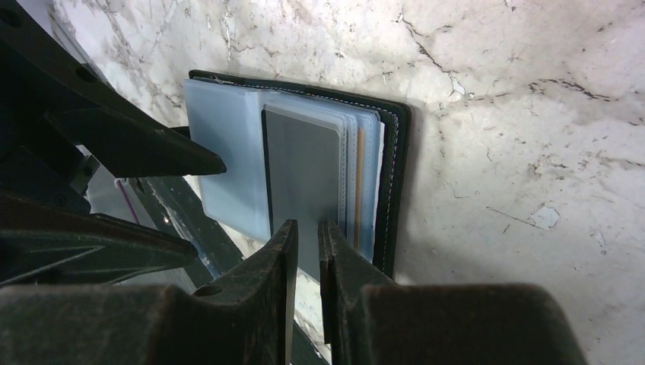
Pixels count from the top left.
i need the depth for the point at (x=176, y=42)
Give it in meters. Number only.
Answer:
0.245
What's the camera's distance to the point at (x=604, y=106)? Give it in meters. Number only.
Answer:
0.083
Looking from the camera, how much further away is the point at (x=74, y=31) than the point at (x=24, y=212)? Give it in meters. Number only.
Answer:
0.341
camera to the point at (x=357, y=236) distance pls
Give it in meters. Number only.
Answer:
0.142
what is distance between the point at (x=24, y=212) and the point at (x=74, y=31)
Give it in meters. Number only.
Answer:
0.477
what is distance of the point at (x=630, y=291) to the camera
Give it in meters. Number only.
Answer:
0.089
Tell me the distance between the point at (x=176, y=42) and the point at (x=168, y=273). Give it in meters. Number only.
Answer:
0.314
